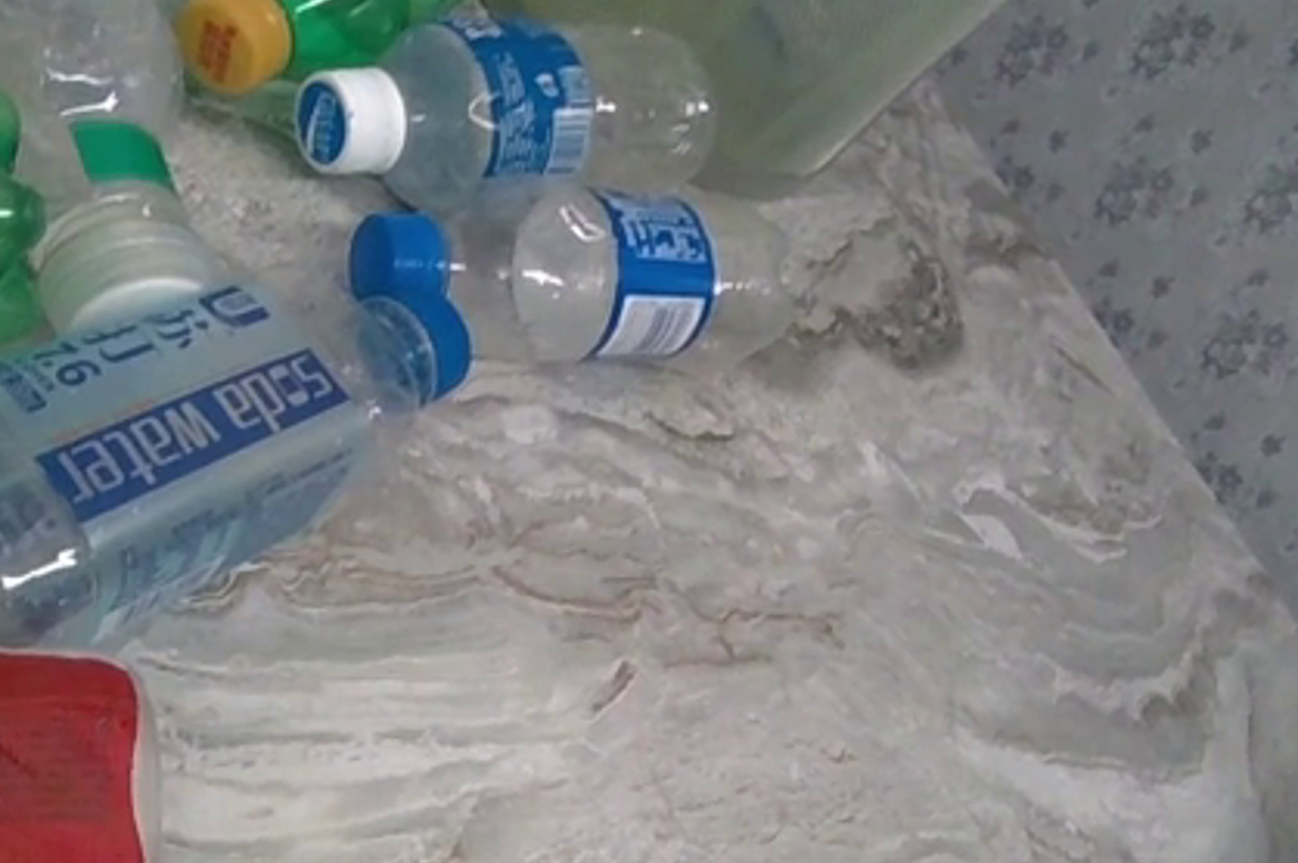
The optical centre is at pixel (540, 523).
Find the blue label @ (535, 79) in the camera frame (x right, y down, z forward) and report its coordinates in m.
[-0.001, -0.141, 0.386]
